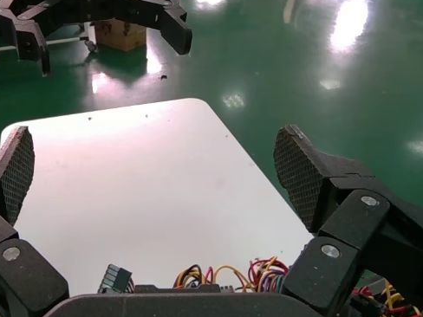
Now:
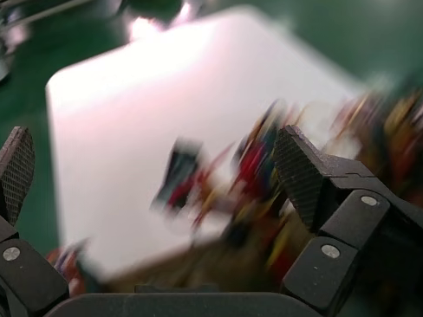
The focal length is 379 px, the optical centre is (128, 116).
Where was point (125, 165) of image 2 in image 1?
[62, 238]
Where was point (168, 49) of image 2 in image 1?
[125, 125]
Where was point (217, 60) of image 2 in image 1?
[167, 146]
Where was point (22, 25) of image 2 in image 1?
out of view
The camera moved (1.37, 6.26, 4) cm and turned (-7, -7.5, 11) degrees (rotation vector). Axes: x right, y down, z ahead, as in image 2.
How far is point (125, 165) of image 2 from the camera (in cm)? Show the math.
Same point in image 1: (62, 238)
Lens distortion: small
With the camera's turn undone = (62, 238) rotated by (7, 7.5, -11) degrees = (132, 193)
Shift in y = 193 - 165 = 28 px
Pixels from centre = 193 - 116 = 77 px
Depth = (focal length * move down - pixels from centre * move ahead) / shift = (379 * 6.26 - 77 * 4) / 28 = (2372.54 - 308) / 28 = 2064.54 / 28 = 73.7 cm
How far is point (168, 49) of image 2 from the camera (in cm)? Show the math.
Same point in image 1: (125, 125)
Lens distortion: small
With the camera's turn undone = (125, 125) rotated by (7, 7.5, -11) degrees = (172, 74)
Shift in y = 74 - 49 = 25 px
Pixels from centre = 74 - 116 = -42 px
Depth = (focal length * move down - pixels from centre * move ahead) / shift = (379 * 6.26 - (-42) * 4) / 25 = (2372.54 - (-168)) / 25 = 2540.54 / 25 = 101.6 cm
